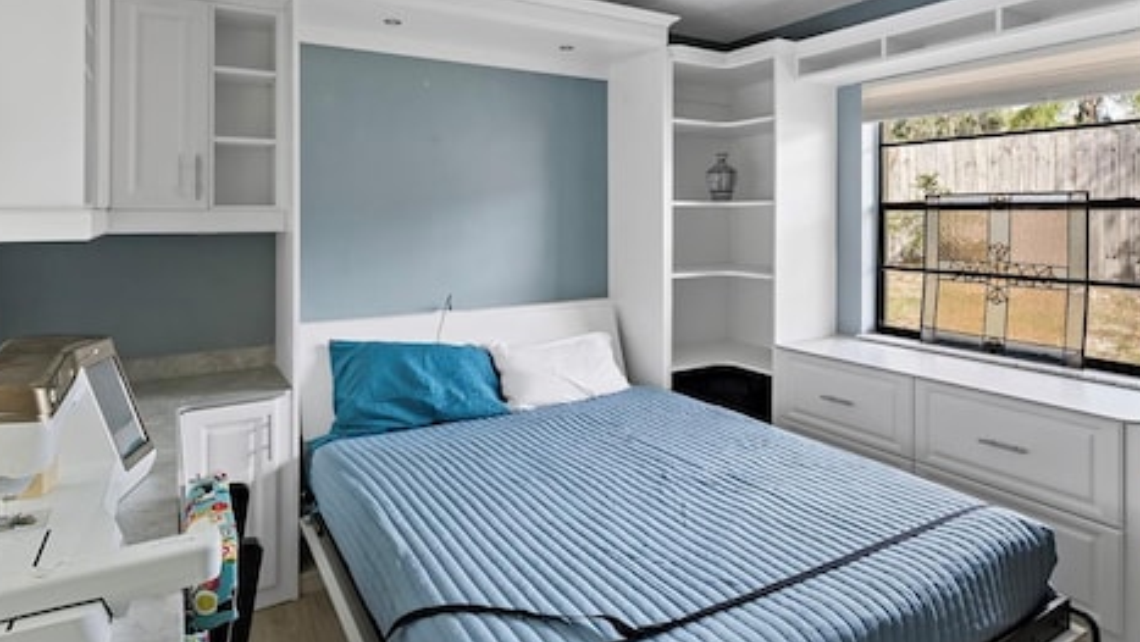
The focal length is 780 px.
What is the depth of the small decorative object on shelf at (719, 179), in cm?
429.3
